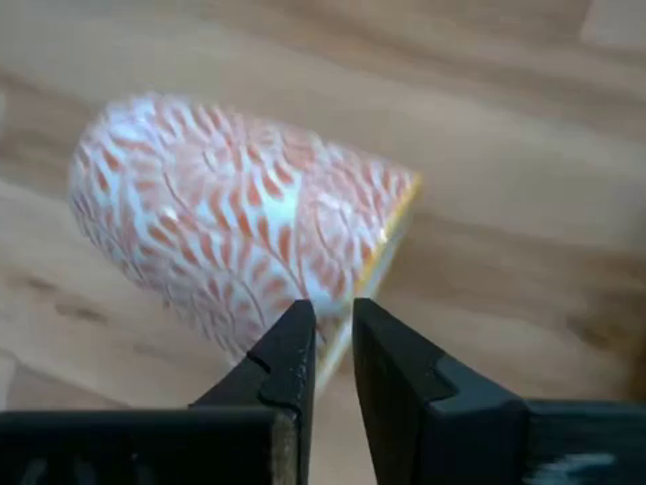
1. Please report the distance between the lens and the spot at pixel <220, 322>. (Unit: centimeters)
12.4 cm.
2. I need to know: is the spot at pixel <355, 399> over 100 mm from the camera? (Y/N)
Y.
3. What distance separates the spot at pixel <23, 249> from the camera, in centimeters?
22.1 cm.
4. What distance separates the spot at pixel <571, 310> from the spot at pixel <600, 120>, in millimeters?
77 mm.
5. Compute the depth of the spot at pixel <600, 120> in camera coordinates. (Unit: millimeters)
180 mm.
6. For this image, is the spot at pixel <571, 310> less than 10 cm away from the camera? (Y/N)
N.
